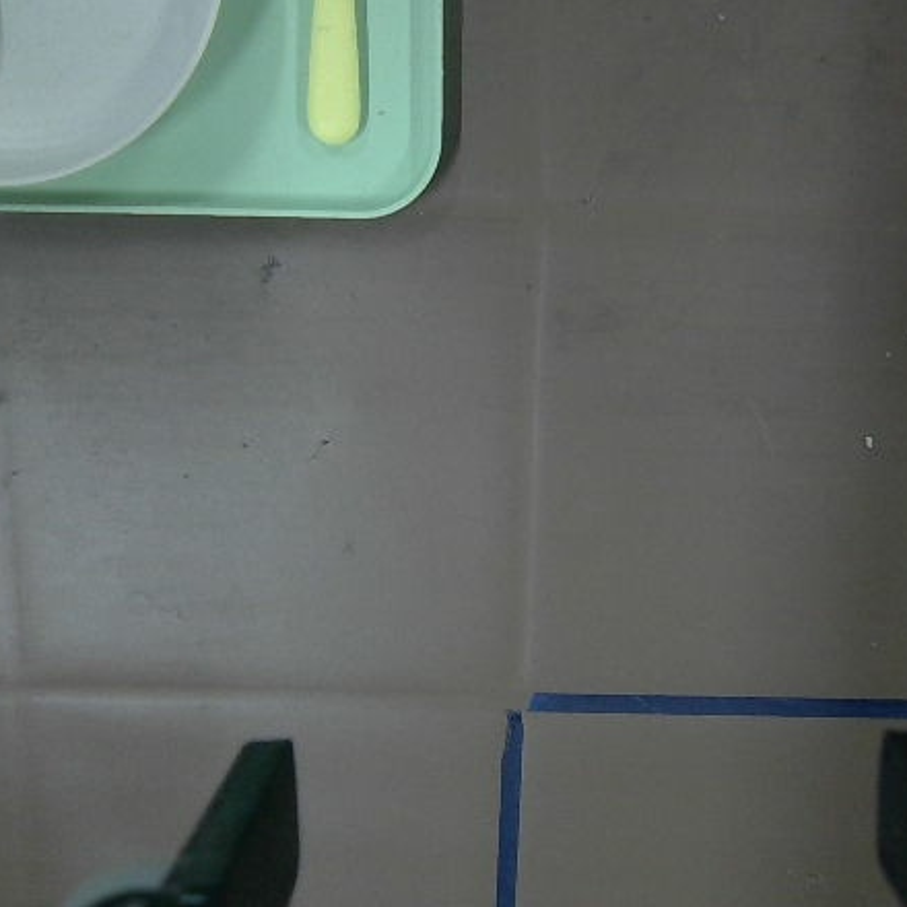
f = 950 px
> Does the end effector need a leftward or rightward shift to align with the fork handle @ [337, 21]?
Left
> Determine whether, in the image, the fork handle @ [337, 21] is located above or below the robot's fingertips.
Above
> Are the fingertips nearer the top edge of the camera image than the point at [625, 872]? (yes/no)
Yes
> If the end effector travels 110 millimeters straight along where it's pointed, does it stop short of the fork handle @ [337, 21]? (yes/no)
Yes
